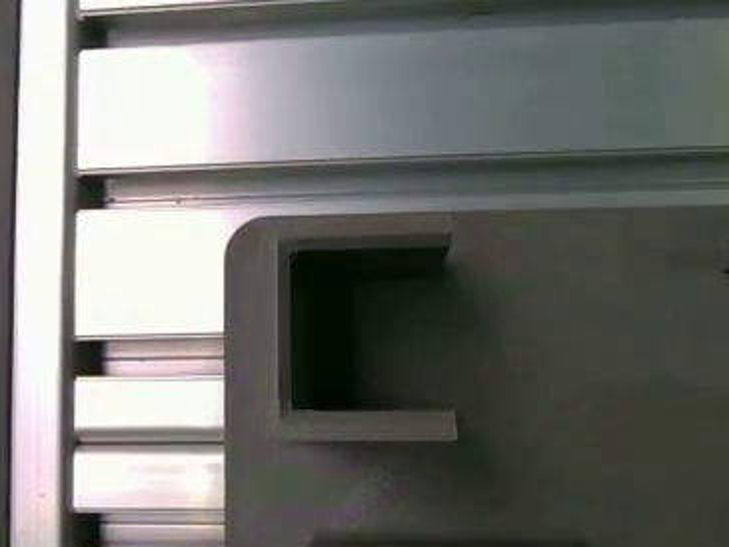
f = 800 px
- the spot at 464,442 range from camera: 16.1 centimetres.
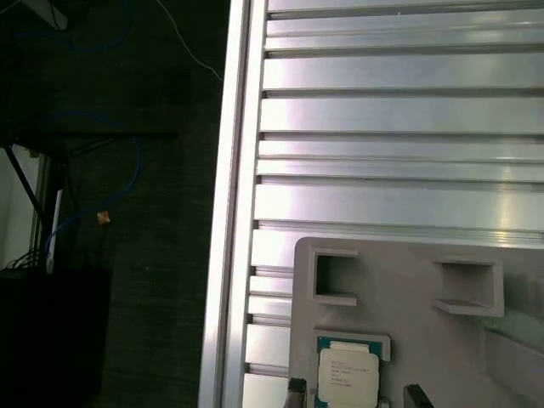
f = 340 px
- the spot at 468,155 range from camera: 28.9 centimetres.
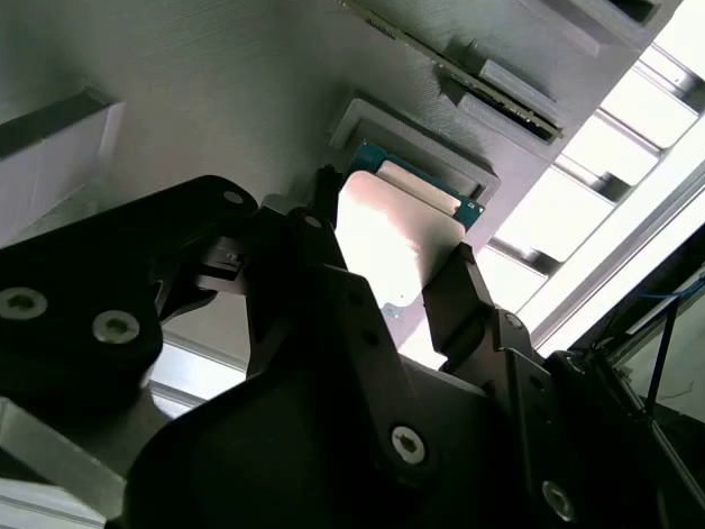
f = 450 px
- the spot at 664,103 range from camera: 15.2 centimetres.
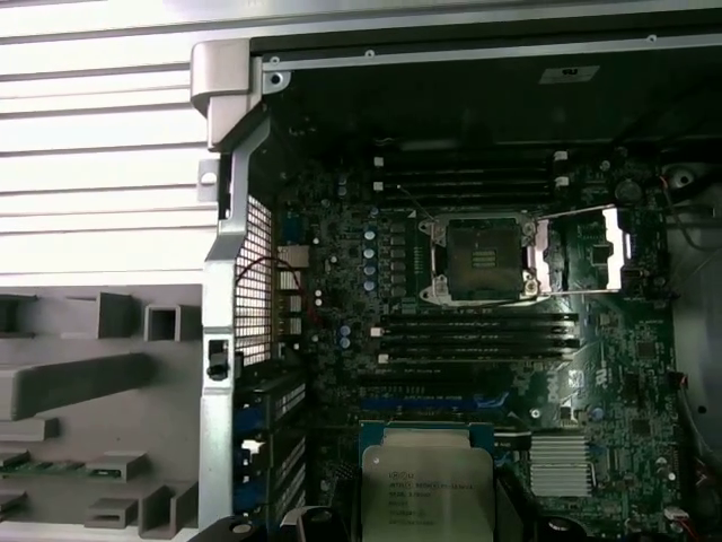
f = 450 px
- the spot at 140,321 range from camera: 38.7 centimetres.
